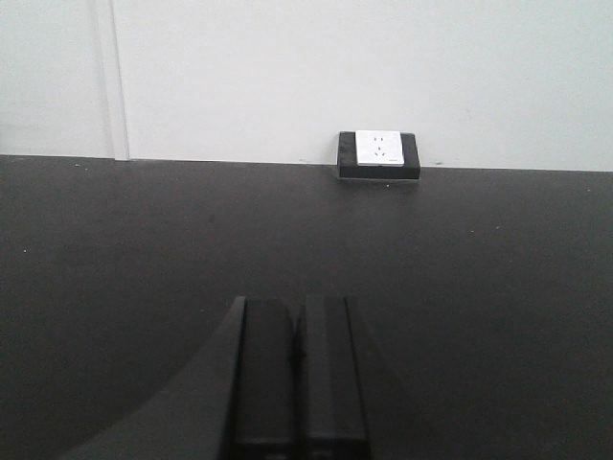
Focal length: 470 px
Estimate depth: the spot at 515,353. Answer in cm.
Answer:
40.1
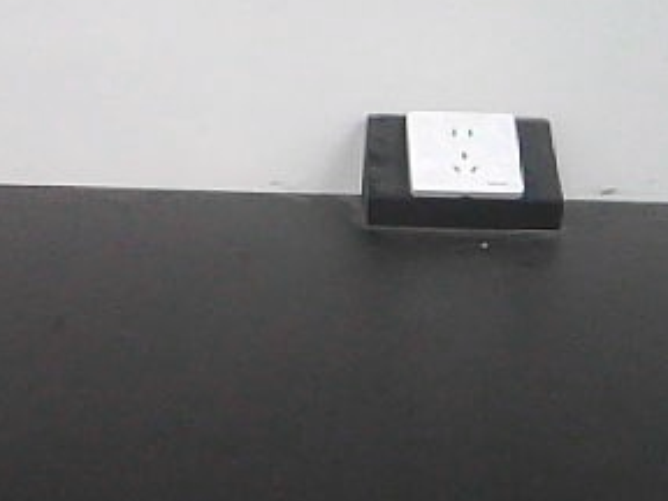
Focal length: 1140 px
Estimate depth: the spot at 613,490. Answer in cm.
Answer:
50.1
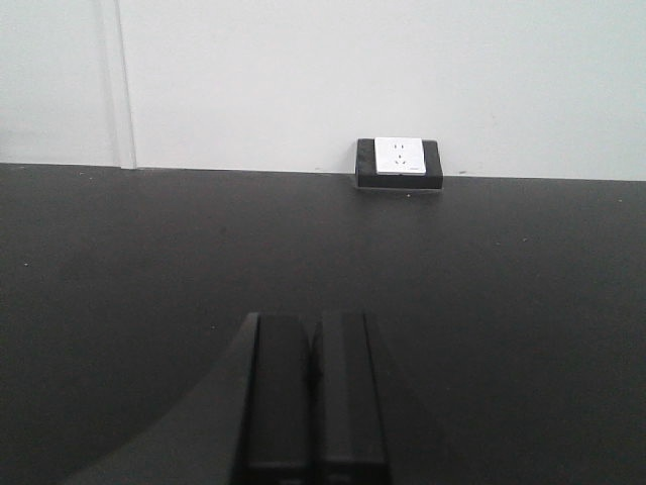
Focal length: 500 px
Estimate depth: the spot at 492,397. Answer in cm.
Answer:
37.2
